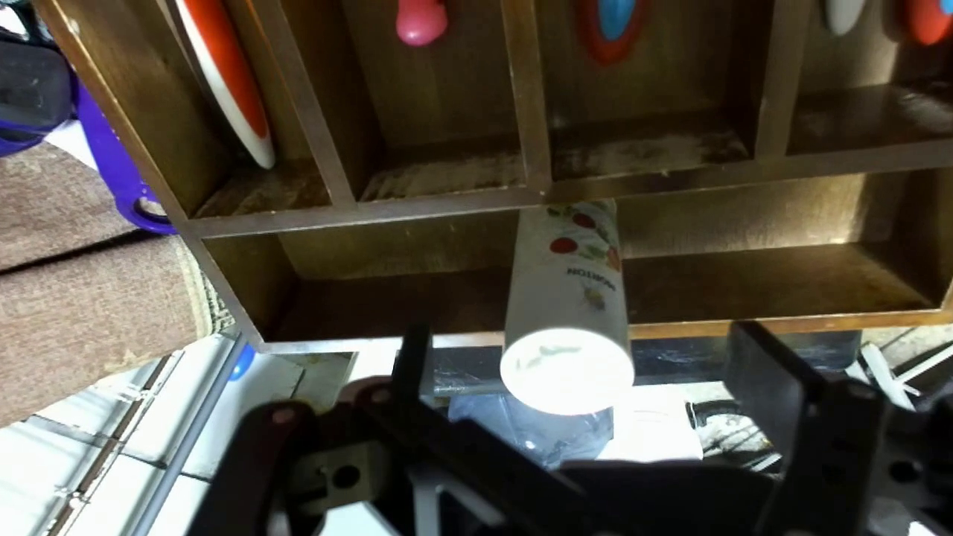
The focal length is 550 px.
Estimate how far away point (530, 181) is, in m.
0.18
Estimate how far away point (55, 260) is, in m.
0.72
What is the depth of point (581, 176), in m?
0.18
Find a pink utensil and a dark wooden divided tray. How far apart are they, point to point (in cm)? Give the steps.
Pink utensil: at (412, 32), depth ≈ 17.8 cm
Dark wooden divided tray: at (759, 135), depth ≈ 16.0 cm
Offset in the image plane ≈ 11.1 cm
Depth offset = 17.8 − 16.0 = 1.8 cm
Total distance = √(offset in the image plane² + depth offset²) = √(11.1² + 1.8²) = 11.2 cm
